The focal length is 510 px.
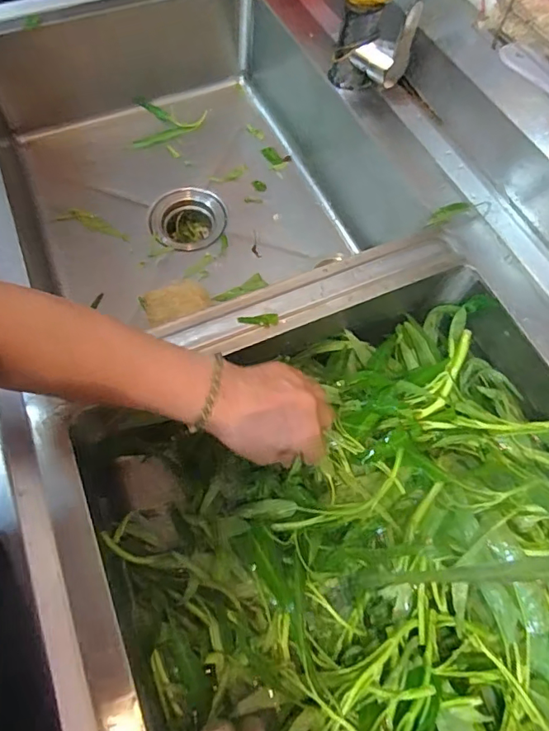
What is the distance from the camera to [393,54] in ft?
1.76

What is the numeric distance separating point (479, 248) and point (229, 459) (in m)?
0.33

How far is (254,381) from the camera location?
418 millimetres

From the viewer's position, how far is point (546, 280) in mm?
514

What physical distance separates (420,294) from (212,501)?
0.30 meters

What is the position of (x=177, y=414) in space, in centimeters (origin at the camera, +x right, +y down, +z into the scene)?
(-7.4, 3.4, 38.9)

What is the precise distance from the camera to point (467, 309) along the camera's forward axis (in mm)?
543

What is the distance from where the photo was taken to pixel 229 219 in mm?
740

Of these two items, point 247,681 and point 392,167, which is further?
point 392,167

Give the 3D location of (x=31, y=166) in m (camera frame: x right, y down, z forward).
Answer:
(-0.370, -0.304, 0.720)

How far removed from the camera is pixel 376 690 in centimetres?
41.9

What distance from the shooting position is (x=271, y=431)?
41.8cm

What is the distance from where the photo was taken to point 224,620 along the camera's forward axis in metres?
0.45

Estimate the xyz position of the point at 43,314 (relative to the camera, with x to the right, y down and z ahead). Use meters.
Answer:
(-0.161, -0.036, 0.344)

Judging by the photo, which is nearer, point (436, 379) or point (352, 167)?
point (436, 379)

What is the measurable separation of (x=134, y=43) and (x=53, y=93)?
0.15m

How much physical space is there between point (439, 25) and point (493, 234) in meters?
0.28

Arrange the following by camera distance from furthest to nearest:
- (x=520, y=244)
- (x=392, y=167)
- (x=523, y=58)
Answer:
(x=392, y=167) → (x=520, y=244) → (x=523, y=58)

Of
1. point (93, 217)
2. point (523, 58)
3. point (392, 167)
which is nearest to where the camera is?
point (523, 58)

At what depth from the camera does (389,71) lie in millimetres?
554

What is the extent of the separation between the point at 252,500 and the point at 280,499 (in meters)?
0.03

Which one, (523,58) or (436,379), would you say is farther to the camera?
(436,379)

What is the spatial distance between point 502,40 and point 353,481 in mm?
408
